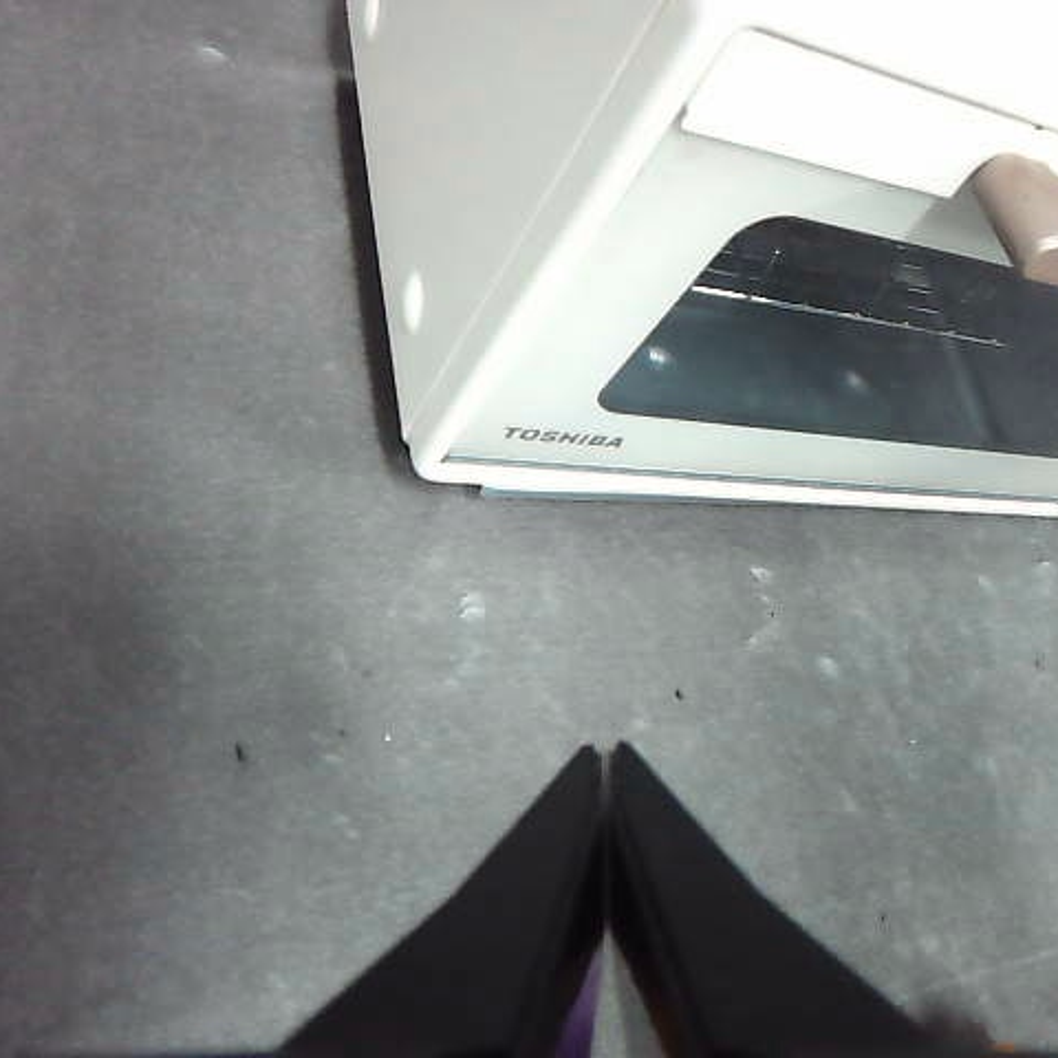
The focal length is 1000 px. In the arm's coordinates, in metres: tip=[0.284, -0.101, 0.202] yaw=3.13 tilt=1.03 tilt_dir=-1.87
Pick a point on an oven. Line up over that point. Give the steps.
Oven: pixel (545, 241)
Spot straight below the gripper: (310, 1015)
Offset right in the image ≈ 0.000 m
Offset up in the image ≈ 0.142 m
Image right, in the arm's axes = (cos(yaw), sin(yaw)) = (cos(3.13), sin(3.13)) = (-1.000, 0.012)
Image up, in the arm's axes = (-sin(yaw), cos(yaw)) = (-0.012, -1.000)
Move = offset right × image right + offset up × image up = 0.000 × (-1.000, 0.012) + 0.142 × (-0.012, -1.000) = (-0.002, -0.142) m
New position = tip + move = (0.284, -0.101) + (-0.002, -0.142) = (0.282, -0.243) m
Length of the move = √((-0.002)² + (-0.142)²) = 0.142 m
Lined up to begin with (within 0.02 m)? 0.142 ≥ 0.02, so no
